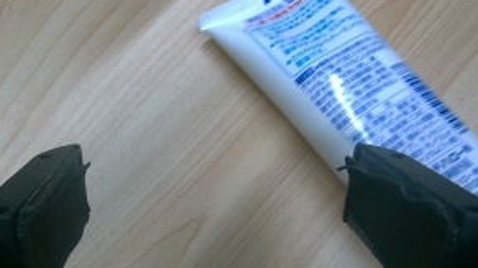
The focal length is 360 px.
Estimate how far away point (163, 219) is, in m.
0.141
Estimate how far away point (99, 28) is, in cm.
16.0
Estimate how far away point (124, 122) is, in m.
0.150
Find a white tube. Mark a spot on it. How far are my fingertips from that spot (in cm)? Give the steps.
Where the fingertips would meet: at (224, 194), depth ≈ 11.2 cm
White tube: at (289, 30), depth ≈ 13.9 cm
Forward = object depth - fingertip depth = 13.9 - 11.2 = 2.7 cm
Right of the fingertips ≈ 2.8 cm
Down from the fingertips ≈ -6.3 cm
Total distance = sqrt(forward^2 + right^2 + down^2) = sqrt(2.7^2 + 2.8^2 + (-6.3)^2) = 7.4 cm
